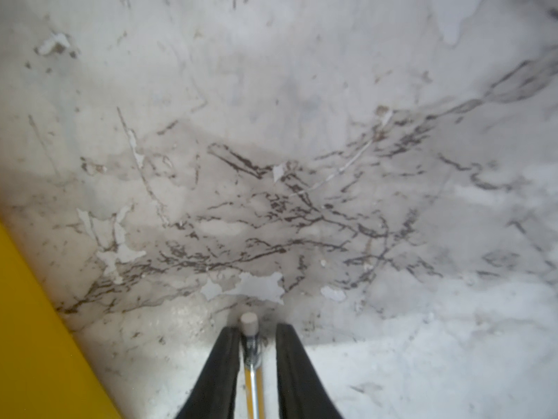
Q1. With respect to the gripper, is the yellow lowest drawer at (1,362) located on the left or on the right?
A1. left

